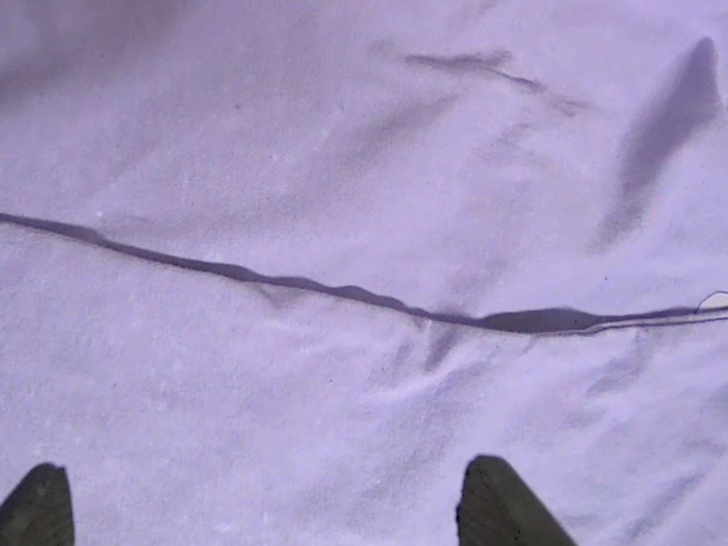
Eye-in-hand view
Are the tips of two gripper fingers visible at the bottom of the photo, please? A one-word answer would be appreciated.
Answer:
Yes
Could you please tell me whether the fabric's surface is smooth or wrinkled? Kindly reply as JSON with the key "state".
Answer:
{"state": "wrinkled"}
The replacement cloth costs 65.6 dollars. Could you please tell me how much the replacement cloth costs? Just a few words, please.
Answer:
65.6 dollars
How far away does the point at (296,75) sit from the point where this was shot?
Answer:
19.7 centimetres
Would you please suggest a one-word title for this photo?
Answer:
Fabric
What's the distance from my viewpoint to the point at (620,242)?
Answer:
26.9 centimetres
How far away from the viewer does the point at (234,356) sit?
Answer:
20.6 centimetres
